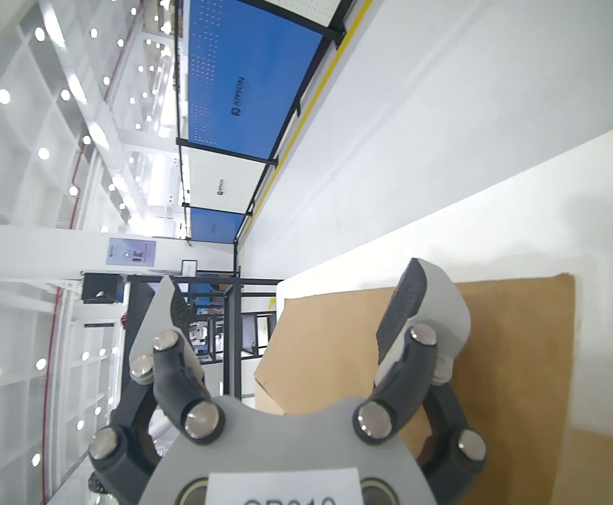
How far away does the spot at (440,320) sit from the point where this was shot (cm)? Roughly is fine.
8
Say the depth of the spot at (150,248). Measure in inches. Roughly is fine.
146
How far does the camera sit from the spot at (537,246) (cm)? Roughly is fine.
17
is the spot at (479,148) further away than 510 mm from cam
Yes.
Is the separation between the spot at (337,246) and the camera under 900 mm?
No.
